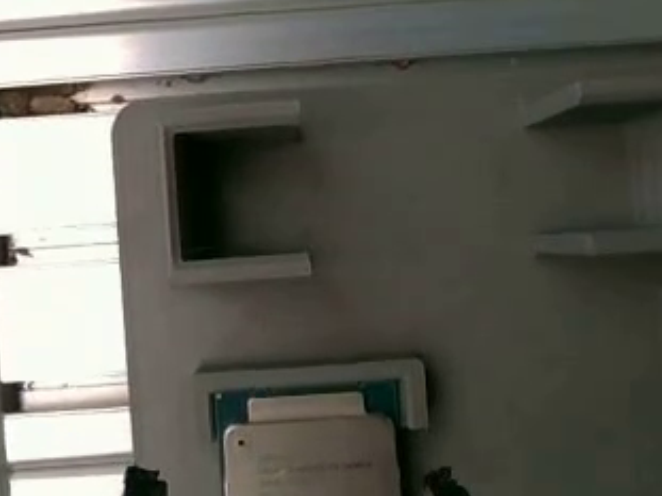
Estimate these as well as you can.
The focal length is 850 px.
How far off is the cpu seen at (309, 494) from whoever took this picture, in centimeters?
20.8 cm
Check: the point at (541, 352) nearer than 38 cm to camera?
yes
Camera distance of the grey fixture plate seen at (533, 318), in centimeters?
22.8 cm
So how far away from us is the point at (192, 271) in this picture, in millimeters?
181 mm
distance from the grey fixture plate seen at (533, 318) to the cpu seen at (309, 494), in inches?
2.9 in
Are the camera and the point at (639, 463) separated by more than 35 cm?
no
